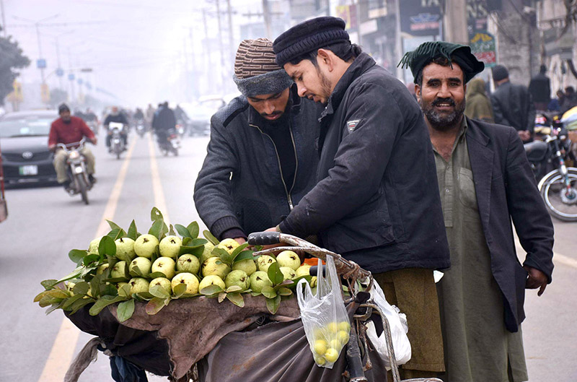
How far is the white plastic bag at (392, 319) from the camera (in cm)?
261.5
